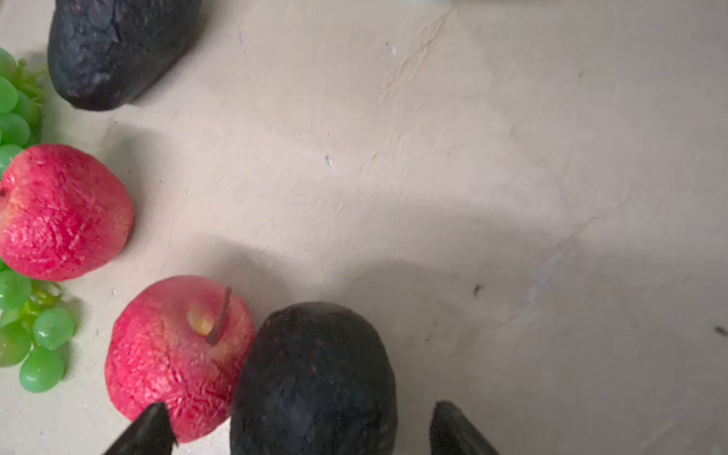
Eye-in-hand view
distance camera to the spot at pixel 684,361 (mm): 136
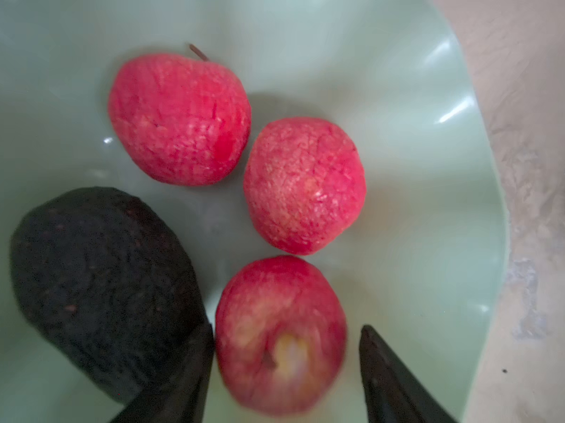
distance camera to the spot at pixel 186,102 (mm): 83
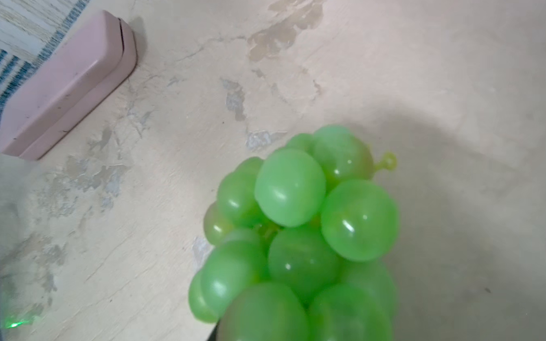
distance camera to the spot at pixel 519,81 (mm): 107
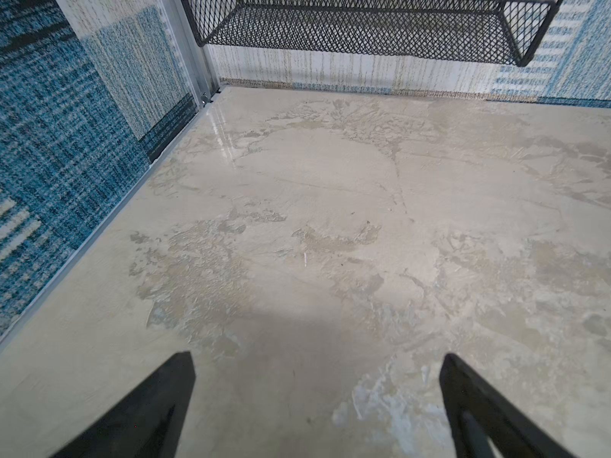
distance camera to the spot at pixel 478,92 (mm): 352
